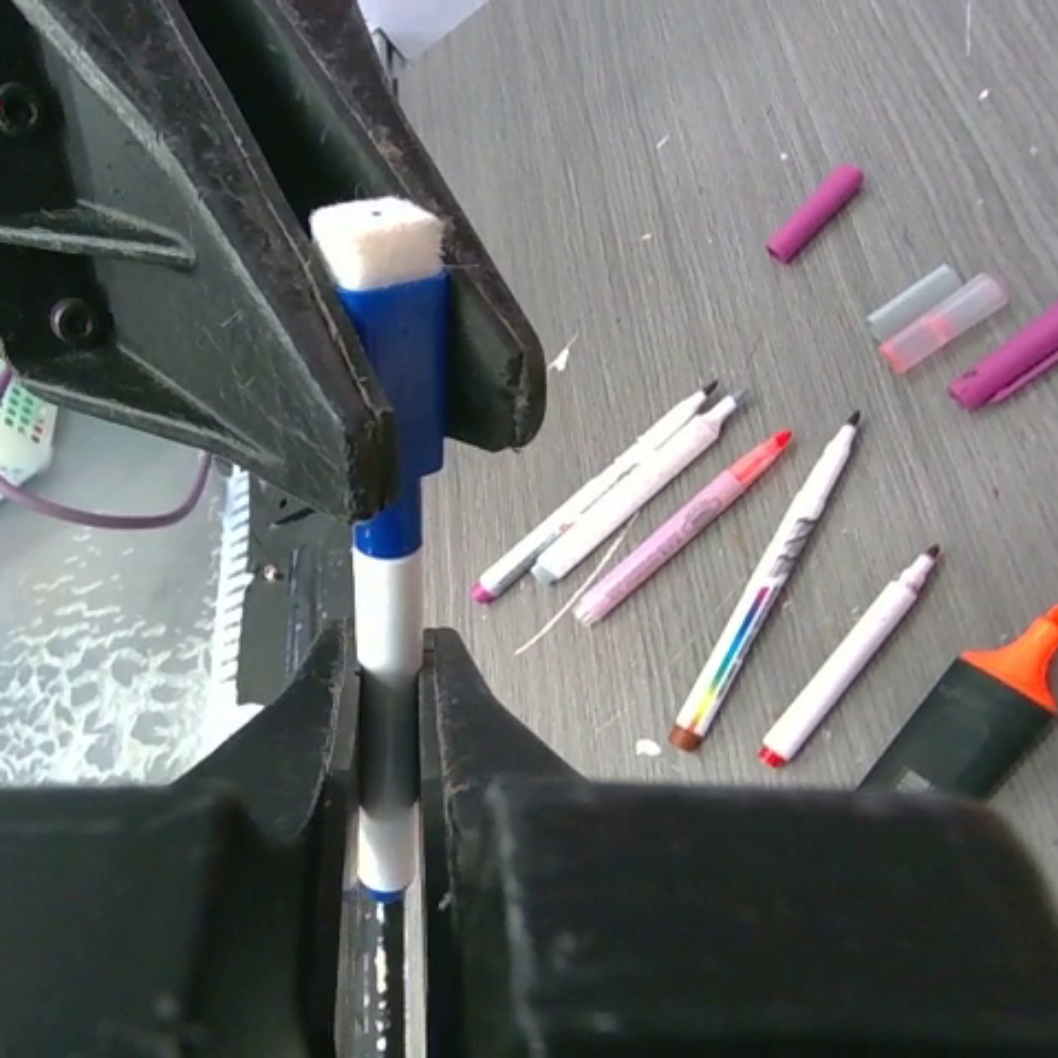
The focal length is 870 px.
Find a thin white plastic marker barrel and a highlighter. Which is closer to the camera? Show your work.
Thin white plastic marker barrel: pixel (697, 435), depth ≈ 34.0 cm
Highlighter: pixel (992, 706), depth ≈ 23.8 cm
Compare the depths: 23.8 < 34.0
Answer: highlighter
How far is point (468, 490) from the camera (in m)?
0.42
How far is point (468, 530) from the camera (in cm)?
41.1
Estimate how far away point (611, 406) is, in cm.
38.2
